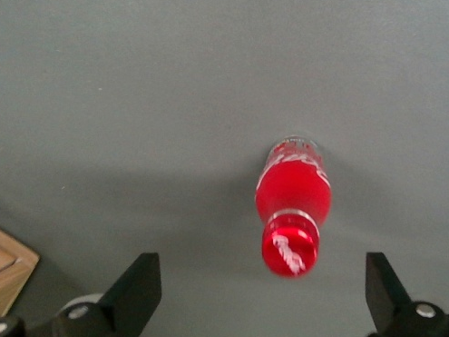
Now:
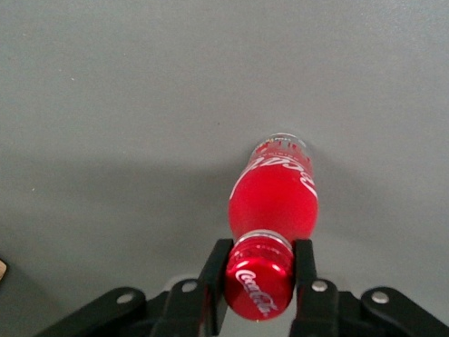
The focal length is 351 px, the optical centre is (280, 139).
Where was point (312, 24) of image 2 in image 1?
[312, 40]
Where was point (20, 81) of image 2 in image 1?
[53, 91]
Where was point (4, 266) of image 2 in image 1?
[37, 257]
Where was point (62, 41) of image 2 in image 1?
[91, 55]
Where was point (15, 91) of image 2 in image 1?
[49, 100]
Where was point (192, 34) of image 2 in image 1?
[206, 48]
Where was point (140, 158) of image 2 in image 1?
[159, 159]
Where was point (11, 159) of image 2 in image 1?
[44, 160]
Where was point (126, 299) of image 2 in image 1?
on the gripper
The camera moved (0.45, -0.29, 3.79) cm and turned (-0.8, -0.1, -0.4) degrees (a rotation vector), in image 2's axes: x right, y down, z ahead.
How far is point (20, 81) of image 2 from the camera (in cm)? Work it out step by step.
Match in image 1: (53, 91)
Lens distortion: small
Corrected for the turn = (53, 91) rotated by (0.8, 0.1, 0.4) degrees = (54, 84)
Disparity in x = 54 - 20 = 34 px
Pixels from centre = 54 - 280 = -226 px
Depth = (focal length * move right - pixels from centre * move ahead) / disparity = (351 * 0.45 - (-226) * 3.79) / 34 = (157.95 - (-856.54)) / 34 = 1014.49 / 34 = 29.8 cm
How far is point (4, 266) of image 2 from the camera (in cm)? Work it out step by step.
Match in image 1: (37, 257)
Lens distortion: small
Corrected for the turn = (37, 257) rotated by (0.8, 0.1, 0.4) degrees = (38, 250)
Disparity in x = 38 - 4 = 34 px
Pixels from centre = 38 - 280 = -242 px
Depth = (focal length * move right - pixels from centre * move ahead) / disparity = (351 * 0.45 - (-242) * 3.79) / 34 = (157.95 - (-917.18)) / 34 = 1075.13 / 34 = 31.6 cm
